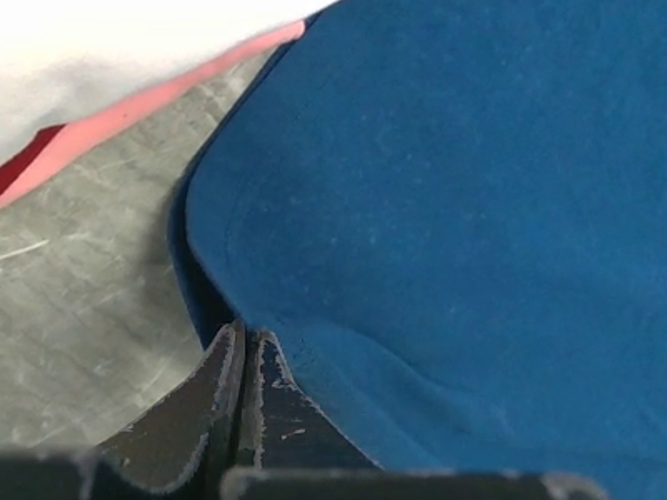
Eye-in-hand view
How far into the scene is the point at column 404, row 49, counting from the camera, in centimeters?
25.2

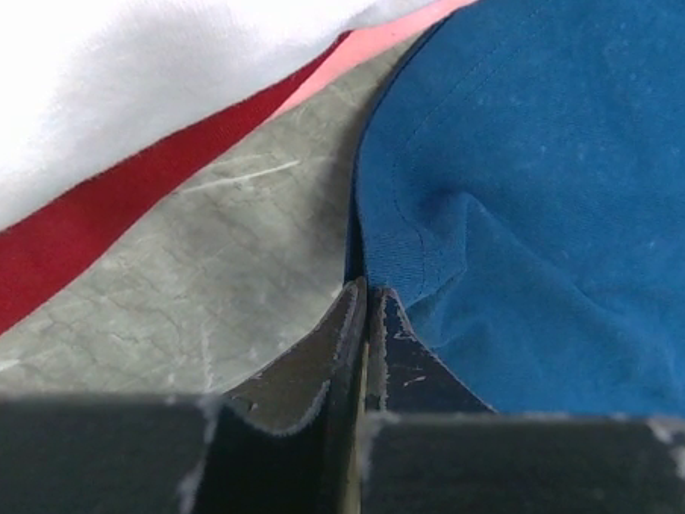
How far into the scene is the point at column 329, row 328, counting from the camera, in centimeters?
11.2

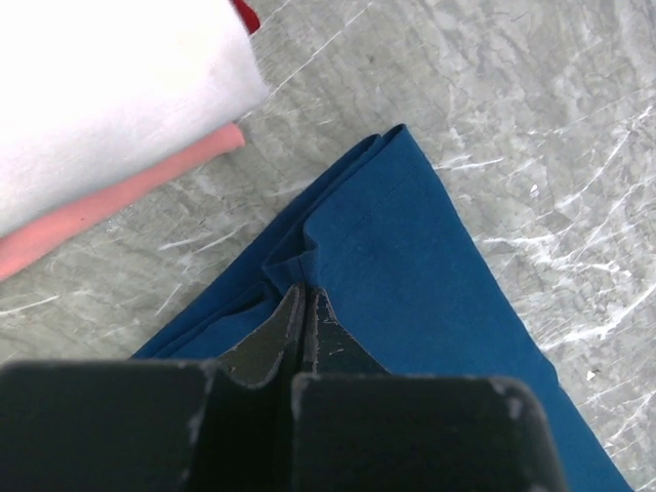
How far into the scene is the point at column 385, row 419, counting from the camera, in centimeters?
3.1

